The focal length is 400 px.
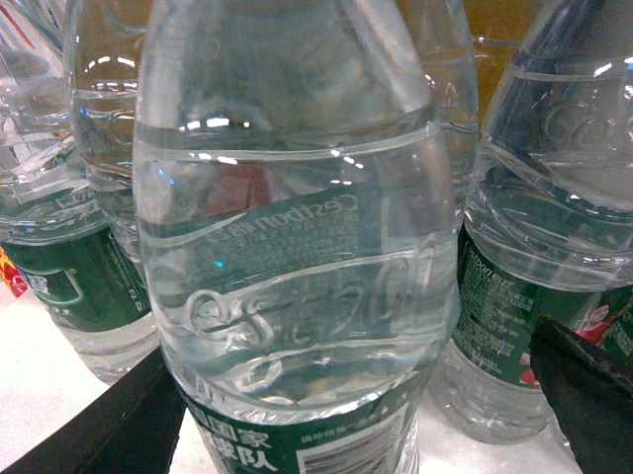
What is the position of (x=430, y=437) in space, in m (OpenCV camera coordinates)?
(0.055, 0.097, 0.200)

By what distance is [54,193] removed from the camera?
142 mm

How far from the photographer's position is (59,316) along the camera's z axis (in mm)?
180

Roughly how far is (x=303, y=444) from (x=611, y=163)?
10.3 centimetres

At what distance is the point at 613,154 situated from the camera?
102mm

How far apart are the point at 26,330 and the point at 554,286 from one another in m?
0.320

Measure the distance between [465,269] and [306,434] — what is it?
9.9 centimetres

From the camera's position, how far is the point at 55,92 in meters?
0.131

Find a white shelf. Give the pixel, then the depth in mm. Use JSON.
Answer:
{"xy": [40, 396], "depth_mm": 234}

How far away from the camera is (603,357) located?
83 millimetres

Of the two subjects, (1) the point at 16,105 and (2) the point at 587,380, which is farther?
(1) the point at 16,105

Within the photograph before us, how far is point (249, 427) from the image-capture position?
0.218 ft

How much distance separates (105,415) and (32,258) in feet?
0.389

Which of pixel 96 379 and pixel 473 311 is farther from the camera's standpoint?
pixel 96 379

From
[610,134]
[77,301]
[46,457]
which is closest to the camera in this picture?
[46,457]

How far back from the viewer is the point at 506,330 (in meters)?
0.137

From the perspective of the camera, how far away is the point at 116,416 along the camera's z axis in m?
0.069

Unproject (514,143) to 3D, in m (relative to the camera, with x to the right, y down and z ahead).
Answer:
(0.056, -0.030, 0.114)
